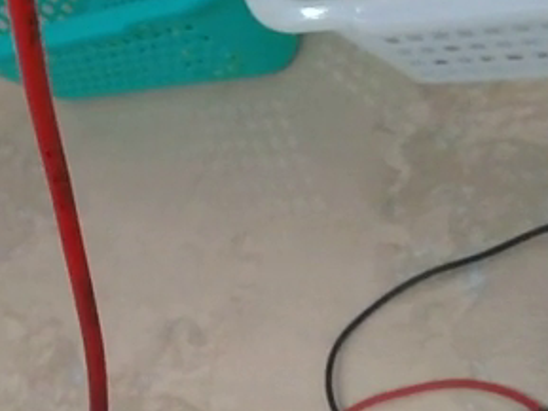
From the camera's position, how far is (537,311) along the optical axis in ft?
1.027

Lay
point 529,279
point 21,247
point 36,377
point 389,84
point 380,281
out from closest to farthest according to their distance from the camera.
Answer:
1. point 529,279
2. point 380,281
3. point 389,84
4. point 36,377
5. point 21,247

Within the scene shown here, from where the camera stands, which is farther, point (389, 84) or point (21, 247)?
point (21, 247)

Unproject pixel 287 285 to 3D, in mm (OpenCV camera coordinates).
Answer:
(6, 40, 374)

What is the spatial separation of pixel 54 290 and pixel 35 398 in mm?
69

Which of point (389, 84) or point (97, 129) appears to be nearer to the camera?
point (389, 84)

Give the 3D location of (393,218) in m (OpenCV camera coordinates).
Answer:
(0.055, 0.007, 0.364)

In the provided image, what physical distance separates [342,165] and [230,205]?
0.217 ft

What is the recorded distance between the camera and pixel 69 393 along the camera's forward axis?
410 mm

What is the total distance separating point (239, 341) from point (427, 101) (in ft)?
0.493

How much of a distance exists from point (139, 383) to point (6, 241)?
173 millimetres

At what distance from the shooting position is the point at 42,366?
0.429 m

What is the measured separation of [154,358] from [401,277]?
0.138 m

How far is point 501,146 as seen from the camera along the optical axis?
355 millimetres

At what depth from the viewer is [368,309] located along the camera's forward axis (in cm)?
34.6

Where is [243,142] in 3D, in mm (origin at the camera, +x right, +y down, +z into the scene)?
(-18, -35, 432)

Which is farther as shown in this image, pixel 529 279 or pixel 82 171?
pixel 82 171

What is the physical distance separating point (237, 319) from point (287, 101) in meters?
0.129

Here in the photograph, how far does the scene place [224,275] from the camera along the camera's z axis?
0.396m

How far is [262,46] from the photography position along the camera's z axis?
41.2 centimetres

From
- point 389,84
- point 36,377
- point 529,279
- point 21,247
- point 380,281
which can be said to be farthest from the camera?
point 21,247

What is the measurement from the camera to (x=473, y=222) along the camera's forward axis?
0.344m

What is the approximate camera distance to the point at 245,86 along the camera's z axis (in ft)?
1.484
